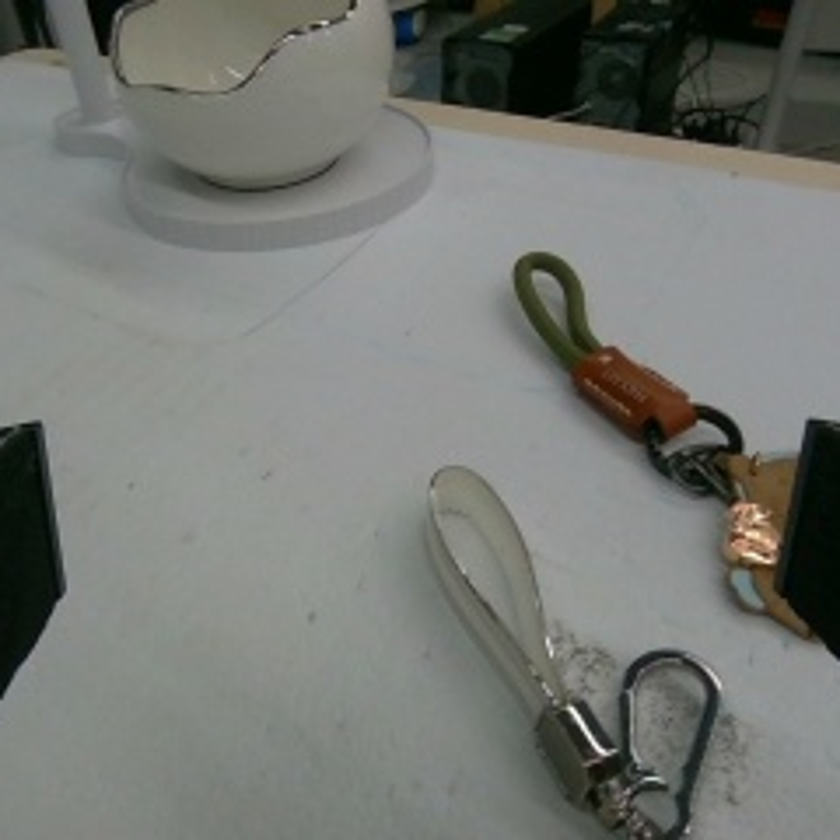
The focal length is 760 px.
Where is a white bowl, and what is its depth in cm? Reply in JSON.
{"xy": [295, 47], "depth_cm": 31.2}
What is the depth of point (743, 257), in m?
0.313
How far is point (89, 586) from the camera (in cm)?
21.7
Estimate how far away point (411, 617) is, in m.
0.200
